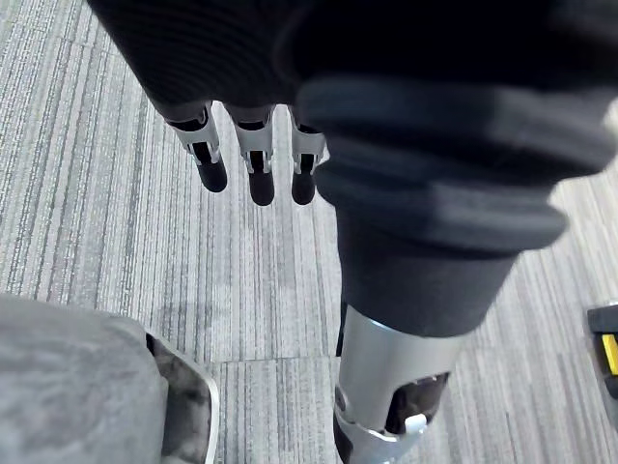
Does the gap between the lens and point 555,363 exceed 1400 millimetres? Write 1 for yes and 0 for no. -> 0
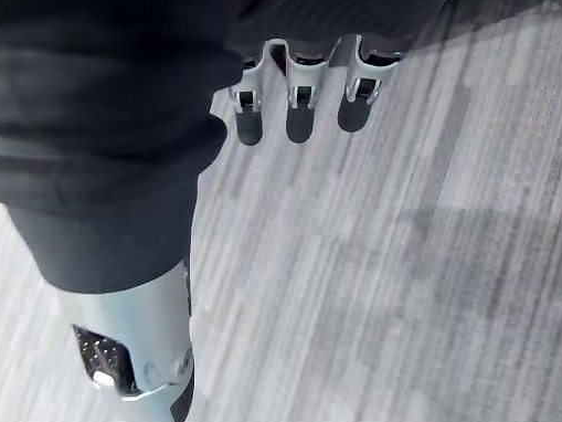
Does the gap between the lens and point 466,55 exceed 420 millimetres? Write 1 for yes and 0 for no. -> 1
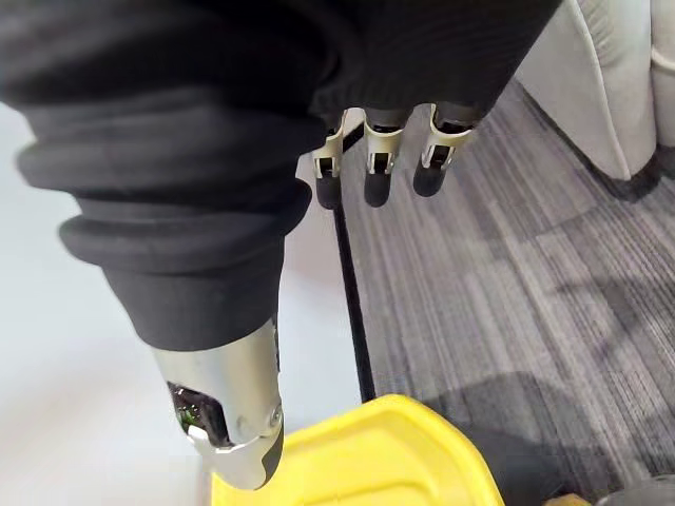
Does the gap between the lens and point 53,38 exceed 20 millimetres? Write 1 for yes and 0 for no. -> 1
